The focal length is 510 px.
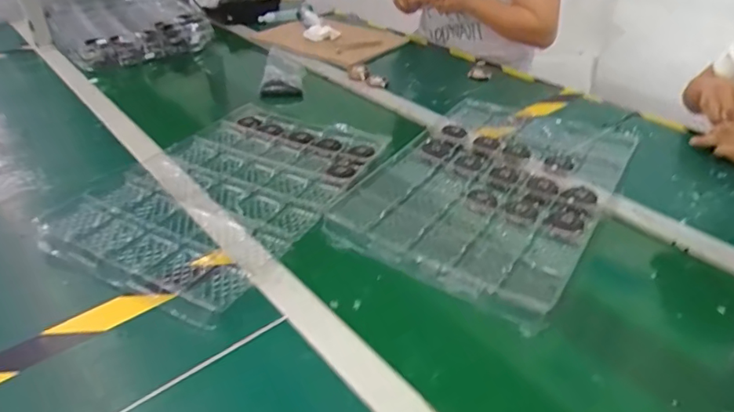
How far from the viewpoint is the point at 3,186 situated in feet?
2.464

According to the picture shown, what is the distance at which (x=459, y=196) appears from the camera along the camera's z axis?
73.4 centimetres

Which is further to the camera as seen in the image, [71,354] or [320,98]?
[320,98]

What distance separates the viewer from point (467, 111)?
0.928 m

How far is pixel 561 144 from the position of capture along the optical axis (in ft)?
2.712

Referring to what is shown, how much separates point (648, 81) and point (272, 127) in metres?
1.263

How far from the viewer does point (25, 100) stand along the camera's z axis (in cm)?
104.4

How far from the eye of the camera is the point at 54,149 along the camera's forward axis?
924mm

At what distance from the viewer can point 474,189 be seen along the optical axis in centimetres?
74.2

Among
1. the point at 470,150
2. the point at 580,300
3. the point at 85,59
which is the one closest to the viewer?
the point at 580,300

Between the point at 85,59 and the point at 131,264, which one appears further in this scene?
the point at 85,59

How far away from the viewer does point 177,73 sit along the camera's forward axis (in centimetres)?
127.8

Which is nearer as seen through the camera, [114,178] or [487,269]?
[487,269]

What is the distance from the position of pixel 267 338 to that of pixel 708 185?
66.4cm

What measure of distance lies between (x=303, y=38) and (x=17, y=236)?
837mm

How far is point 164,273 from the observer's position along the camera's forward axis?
58.1cm

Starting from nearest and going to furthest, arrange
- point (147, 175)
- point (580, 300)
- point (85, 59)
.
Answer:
1. point (580, 300)
2. point (147, 175)
3. point (85, 59)

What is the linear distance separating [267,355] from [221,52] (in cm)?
110.2

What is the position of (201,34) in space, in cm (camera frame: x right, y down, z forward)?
(-41.4, -42.8, 125.6)

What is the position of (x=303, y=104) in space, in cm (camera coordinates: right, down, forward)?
(-13.2, -21.2, 105.9)

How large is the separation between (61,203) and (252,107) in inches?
15.58

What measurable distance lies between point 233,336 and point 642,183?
23.32 inches

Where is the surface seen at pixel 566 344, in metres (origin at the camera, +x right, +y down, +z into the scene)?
(0.200, 0.138, 0.522)
